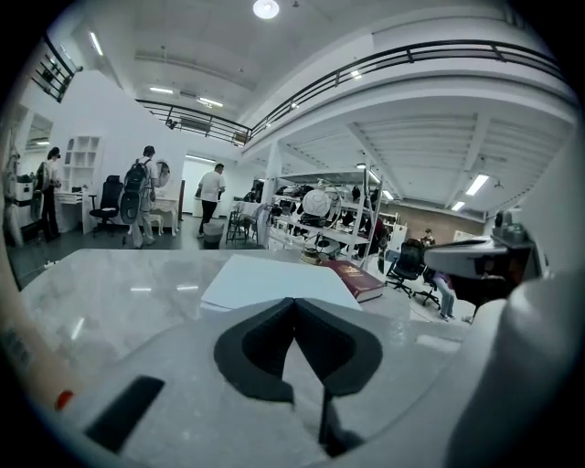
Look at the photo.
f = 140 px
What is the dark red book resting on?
The light-coloured tabletop

If I'm looking through this camera, how far away is the point seen at (260, 282)? I need it in m. Digits only.
0.30

Check: the point at (186, 226) nearer than 4.9 m to camera?
yes

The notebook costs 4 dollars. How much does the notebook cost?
The notebook costs 4 dollars.

Does the camera see the point at (405, 300) from a shorter distance than the point at (420, 243)?
yes

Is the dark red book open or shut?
Shut

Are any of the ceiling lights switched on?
Yes, they are

Depth to the red book seen at (358, 279), please. I need it in m. Digits only.
0.44

